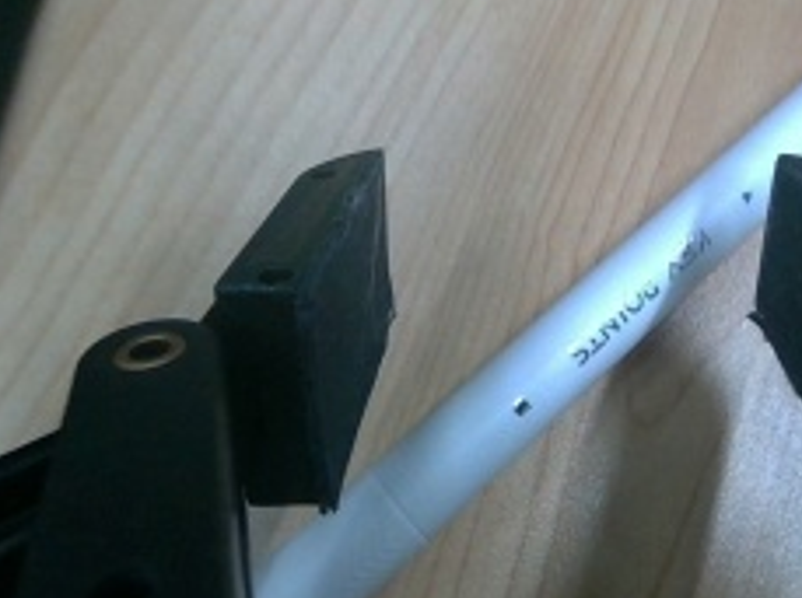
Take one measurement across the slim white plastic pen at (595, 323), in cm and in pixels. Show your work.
Physical size ≈ 1.2 cm
Edge pixels: (569, 296), (624, 354)
Size in pixels = √((624 − 569)² + (354 − 296)²) = 80 px
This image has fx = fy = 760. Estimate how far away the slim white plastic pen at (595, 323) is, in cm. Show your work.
Depth = focal length × physical size ÷ size in pixels = 760 × 1.2 ÷ 80 = 11.4 cm
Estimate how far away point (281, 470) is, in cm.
7.4
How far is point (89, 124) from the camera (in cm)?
13.3
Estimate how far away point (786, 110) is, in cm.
13.1
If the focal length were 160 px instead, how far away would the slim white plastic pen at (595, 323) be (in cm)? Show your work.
Depth = focal length × physical size ÷ size in pixels = 160 × 1.2 ÷ 80 = 2.4 cm
